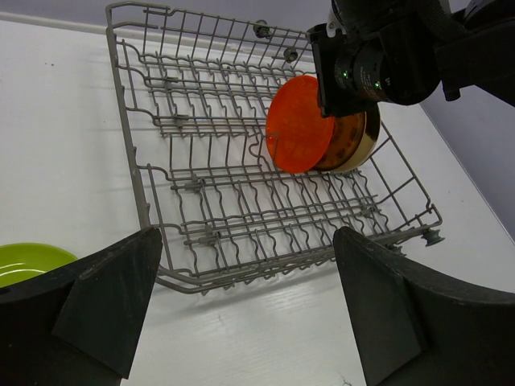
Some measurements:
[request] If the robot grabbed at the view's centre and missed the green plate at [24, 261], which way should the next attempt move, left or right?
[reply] left
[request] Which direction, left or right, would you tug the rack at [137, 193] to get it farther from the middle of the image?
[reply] left
